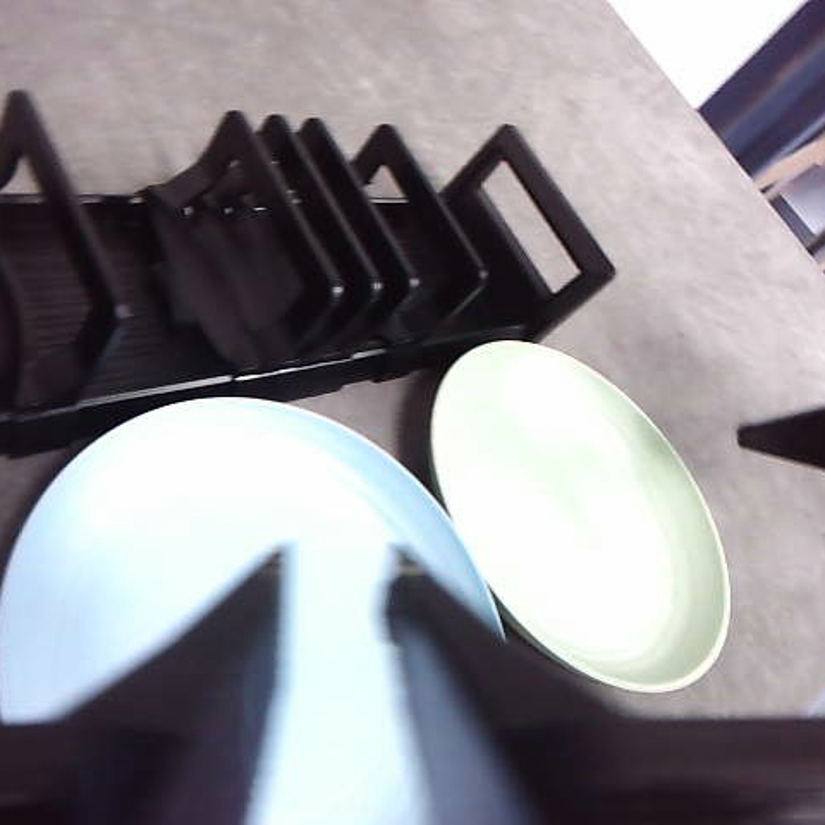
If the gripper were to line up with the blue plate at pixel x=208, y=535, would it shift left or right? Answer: Left.
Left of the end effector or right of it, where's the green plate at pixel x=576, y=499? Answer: Right.
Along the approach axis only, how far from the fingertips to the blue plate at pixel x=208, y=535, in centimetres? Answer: 16.7 cm.
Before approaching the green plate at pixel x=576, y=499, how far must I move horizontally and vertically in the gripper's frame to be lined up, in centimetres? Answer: 13.5 cm to the right; 13.0 cm down.
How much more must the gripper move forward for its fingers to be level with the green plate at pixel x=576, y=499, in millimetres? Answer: 285 mm.
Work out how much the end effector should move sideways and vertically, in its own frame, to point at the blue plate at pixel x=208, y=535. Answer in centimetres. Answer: 5.4 cm to the left; 8.7 cm down.
